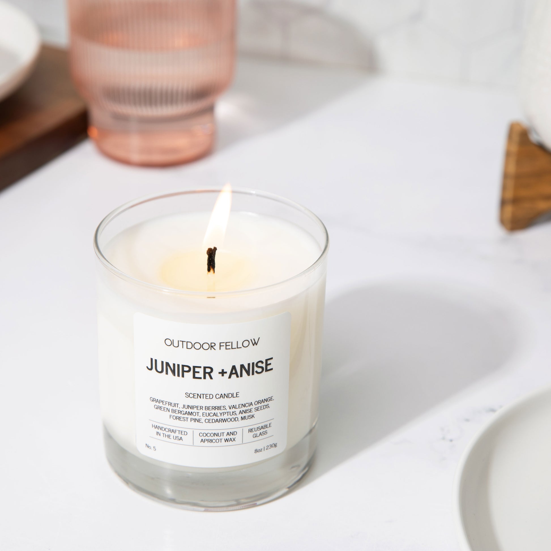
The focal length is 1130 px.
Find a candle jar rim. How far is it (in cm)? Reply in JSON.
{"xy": [209, 189], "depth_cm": 43.4}
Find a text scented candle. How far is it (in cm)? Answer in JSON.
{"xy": [211, 343], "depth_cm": 37.6}
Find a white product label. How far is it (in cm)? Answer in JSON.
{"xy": [211, 390], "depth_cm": 38.4}
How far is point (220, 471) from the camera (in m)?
0.400
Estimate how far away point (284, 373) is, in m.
0.394
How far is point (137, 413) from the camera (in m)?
0.396
